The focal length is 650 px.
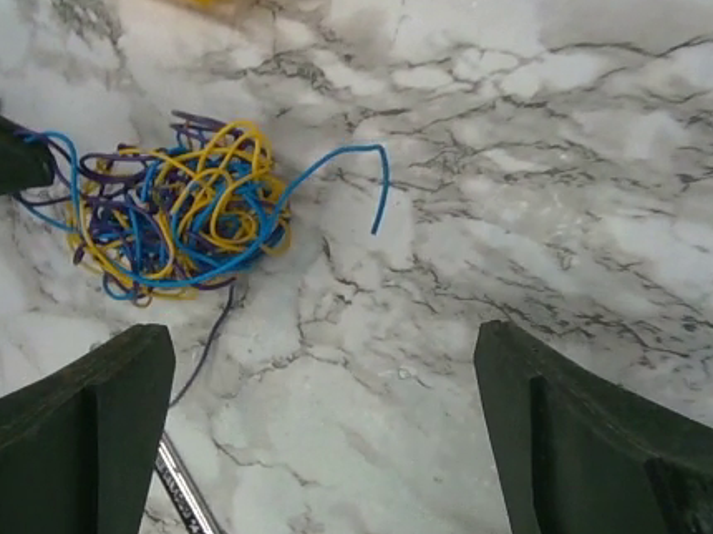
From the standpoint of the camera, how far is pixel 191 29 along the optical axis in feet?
1.00

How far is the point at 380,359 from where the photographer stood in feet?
0.79

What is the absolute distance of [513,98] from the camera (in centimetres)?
22.6

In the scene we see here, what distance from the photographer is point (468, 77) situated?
0.23m

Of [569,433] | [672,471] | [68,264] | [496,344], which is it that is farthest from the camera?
[68,264]

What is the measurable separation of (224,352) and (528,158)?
0.483 feet

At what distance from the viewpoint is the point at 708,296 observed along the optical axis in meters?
0.19

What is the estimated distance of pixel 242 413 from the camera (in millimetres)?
271

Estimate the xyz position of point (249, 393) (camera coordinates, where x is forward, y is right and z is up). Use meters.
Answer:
(0.270, -0.044, -0.052)

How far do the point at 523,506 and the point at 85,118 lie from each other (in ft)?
1.00

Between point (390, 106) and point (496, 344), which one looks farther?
point (390, 106)

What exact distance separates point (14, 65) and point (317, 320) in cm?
25.9

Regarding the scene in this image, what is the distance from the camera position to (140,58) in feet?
1.05

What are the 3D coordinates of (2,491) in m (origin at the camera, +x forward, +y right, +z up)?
(0.077, -0.042, -0.027)

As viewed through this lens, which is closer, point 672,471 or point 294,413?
point 672,471

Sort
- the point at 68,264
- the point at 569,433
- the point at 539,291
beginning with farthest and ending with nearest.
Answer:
1. the point at 68,264
2. the point at 539,291
3. the point at 569,433

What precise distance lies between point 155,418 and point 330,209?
13.8 centimetres

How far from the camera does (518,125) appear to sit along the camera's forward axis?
0.736ft

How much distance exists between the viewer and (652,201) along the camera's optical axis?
202 mm

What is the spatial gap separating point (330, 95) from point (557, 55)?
9.0 centimetres

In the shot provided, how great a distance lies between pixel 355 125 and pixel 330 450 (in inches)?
4.96

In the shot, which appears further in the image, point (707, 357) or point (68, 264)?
point (68, 264)

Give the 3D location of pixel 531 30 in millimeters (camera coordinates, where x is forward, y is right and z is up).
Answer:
(225, 61, 82)
